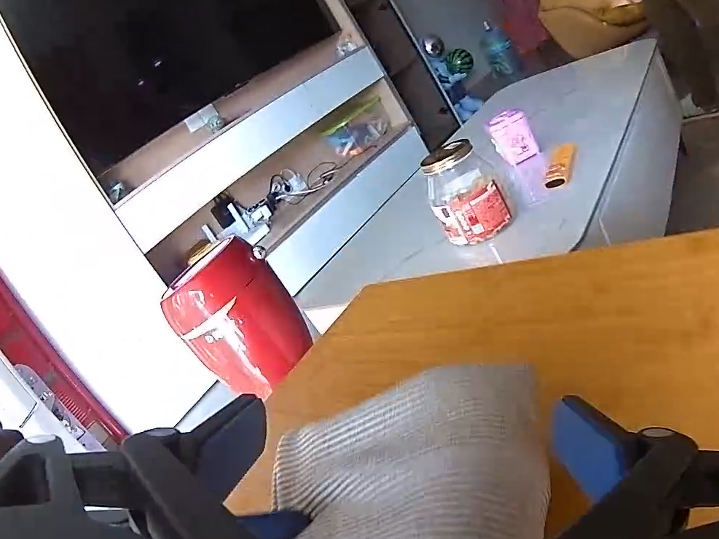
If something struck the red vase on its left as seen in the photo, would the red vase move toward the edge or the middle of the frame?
the middle
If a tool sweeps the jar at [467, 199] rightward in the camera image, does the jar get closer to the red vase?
no
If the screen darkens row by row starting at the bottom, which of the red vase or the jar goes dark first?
the red vase
